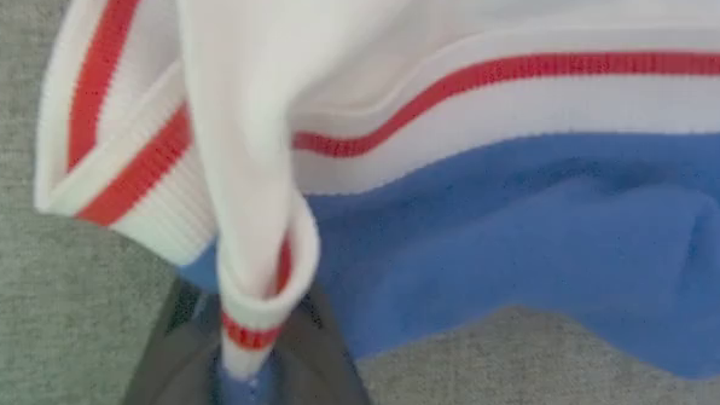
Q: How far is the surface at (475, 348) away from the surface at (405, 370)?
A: approximately 0.015 m
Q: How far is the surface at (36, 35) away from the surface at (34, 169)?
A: approximately 0.021 m
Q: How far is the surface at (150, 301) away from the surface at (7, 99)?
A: approximately 0.039 m
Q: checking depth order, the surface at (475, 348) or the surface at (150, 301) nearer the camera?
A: the surface at (150, 301)
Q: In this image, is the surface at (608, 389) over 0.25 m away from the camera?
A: no
